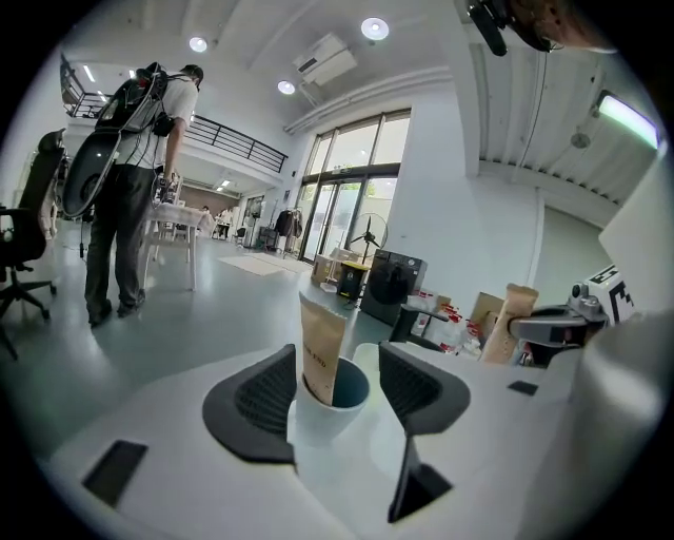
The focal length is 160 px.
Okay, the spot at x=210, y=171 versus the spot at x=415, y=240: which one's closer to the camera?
the spot at x=415, y=240

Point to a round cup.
x=325, y=410

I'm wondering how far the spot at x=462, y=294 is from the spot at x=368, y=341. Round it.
about 1.6m

